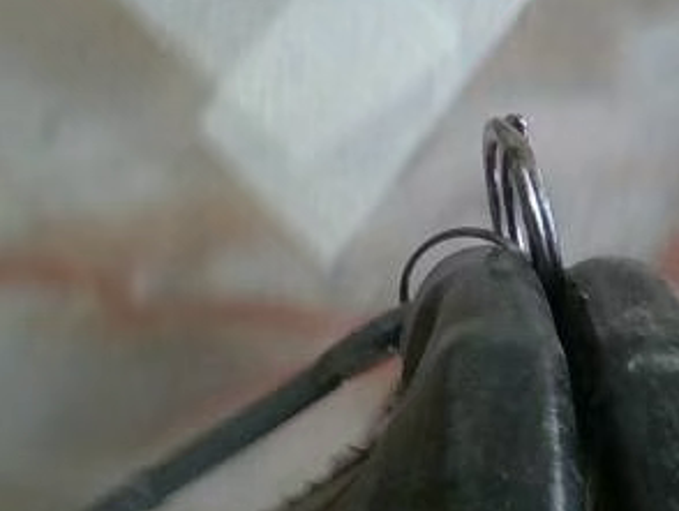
Q: What is the Euclidean distance between the surface at (252,322) and the surface at (54,391) in cm?
A: Best guess: 3.1 centimeters.
Q: What is the Euclidean distance between the surface at (172,17) and the surface at (673,461) in cm?
A: Best guess: 9.2 centimeters.
Q: What is the Euclidean distance between the surface at (130,329) and the surface at (652,350) in cm?
A: Best guess: 9.4 centimeters.
Q: Measured from the camera, is the surface at (252,322) farther than the surface at (652,350)? True or false?
A: True.
Q: Looking at this photo, what's the depth of the surface at (54,391) in cm?
A: That's 14.3 centimeters.
Q: What depth does the camera see the surface at (296,246) at in cm?
A: It's about 15.2 centimeters away.
Q: Depth comparison between the surface at (172,17) and the surface at (673,461): which is farther?
A: Farther: the surface at (172,17)
